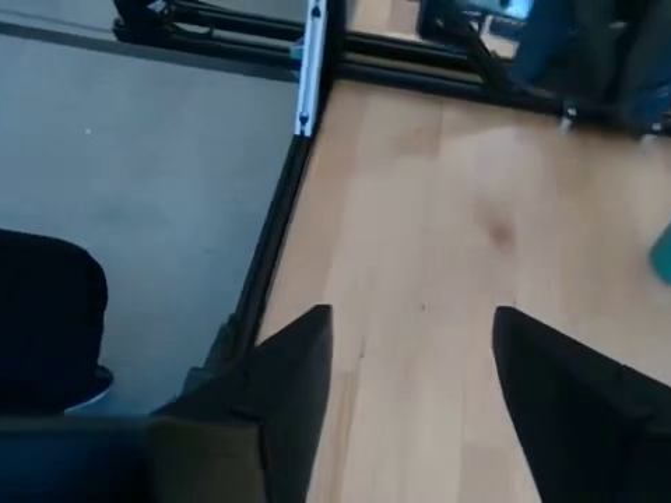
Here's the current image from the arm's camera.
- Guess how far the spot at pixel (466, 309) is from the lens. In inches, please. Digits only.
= 17.1
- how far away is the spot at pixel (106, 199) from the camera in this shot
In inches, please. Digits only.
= 58.7
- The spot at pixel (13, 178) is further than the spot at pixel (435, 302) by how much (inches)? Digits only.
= 43.3
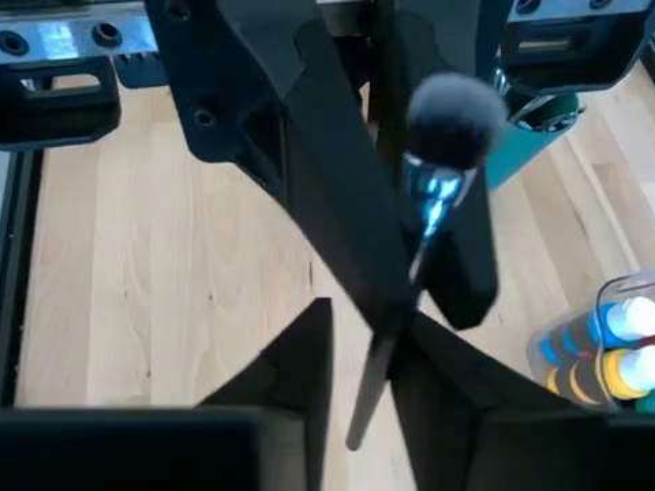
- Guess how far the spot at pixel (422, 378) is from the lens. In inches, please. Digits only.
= 3.1
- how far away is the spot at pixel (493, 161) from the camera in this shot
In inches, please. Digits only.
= 15.1
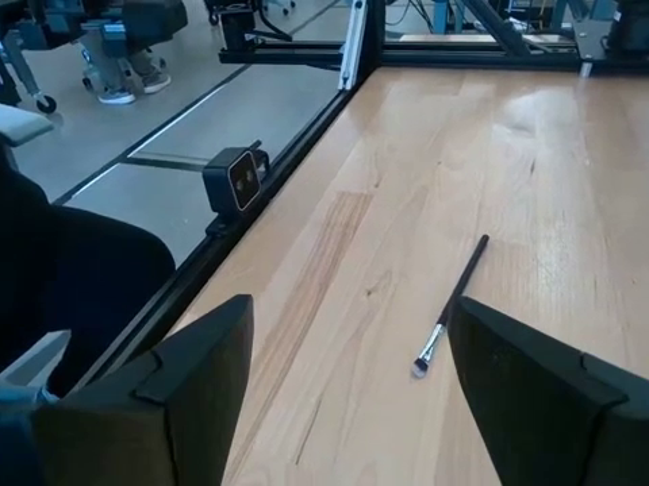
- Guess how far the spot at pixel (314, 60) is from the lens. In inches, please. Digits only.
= 29.4
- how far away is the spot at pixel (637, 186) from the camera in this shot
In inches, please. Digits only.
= 15.5
